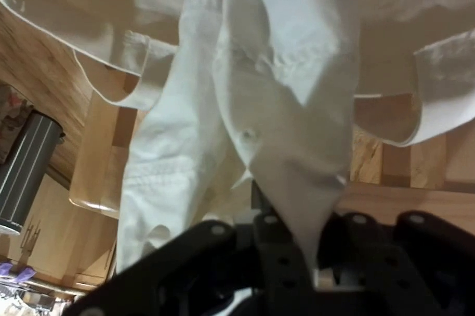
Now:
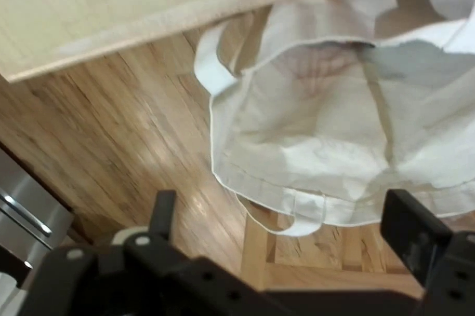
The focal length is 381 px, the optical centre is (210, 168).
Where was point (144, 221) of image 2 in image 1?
[26, 78]
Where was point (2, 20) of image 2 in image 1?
out of view
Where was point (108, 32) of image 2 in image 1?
out of view
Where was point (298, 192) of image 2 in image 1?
[152, 40]
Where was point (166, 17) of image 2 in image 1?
out of view
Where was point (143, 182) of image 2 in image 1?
[19, 28]
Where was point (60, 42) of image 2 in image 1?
out of view
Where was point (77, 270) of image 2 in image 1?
on the gripper
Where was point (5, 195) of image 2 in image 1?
out of view
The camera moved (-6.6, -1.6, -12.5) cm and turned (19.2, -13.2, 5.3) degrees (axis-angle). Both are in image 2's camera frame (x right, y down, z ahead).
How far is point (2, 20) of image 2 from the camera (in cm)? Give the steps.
Match in image 1: out of view, so can't triangulate
Estimated depth ≈ 33.4 cm
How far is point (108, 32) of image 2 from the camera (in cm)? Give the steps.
Match in image 1: out of view, so can't triangulate
Estimated depth ≈ 31.5 cm
